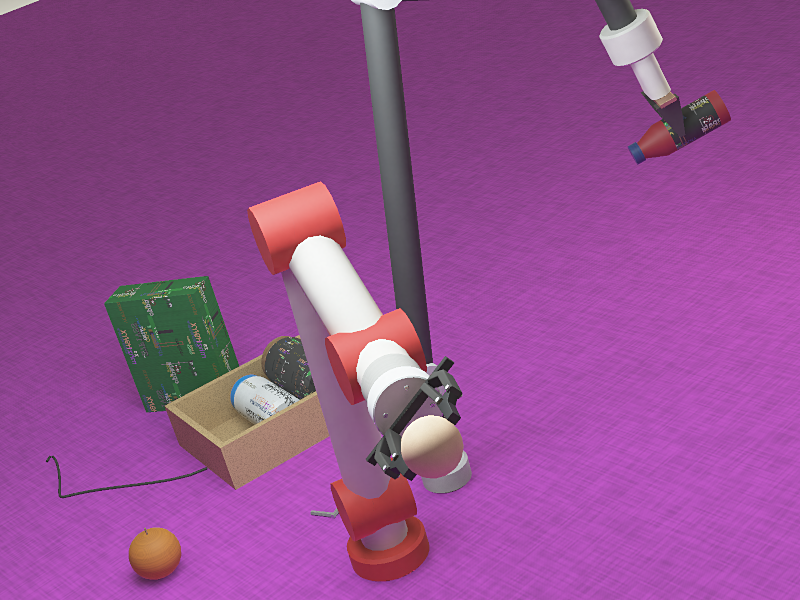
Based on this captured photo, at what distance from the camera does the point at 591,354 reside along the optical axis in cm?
200.7

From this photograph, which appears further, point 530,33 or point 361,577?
point 530,33

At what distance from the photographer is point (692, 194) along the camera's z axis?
2440mm

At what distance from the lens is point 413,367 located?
127.6 cm

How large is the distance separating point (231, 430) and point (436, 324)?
0.403 metres

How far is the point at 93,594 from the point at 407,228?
663mm

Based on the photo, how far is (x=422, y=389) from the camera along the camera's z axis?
1.246 meters

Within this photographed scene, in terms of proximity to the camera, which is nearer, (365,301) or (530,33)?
(365,301)

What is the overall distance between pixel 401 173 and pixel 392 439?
464mm

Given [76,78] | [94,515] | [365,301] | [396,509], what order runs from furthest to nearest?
[76,78] > [94,515] > [396,509] > [365,301]

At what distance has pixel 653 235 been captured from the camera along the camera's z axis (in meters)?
2.325

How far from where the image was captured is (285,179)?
10.111 ft

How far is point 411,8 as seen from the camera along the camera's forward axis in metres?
4.288

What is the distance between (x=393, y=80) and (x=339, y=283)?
12.18 inches

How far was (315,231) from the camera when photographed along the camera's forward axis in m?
1.397

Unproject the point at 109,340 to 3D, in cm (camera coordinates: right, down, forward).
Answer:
(-56.0, 7.8, 250.1)

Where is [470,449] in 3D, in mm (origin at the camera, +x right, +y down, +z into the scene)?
(101, 214, 1853)
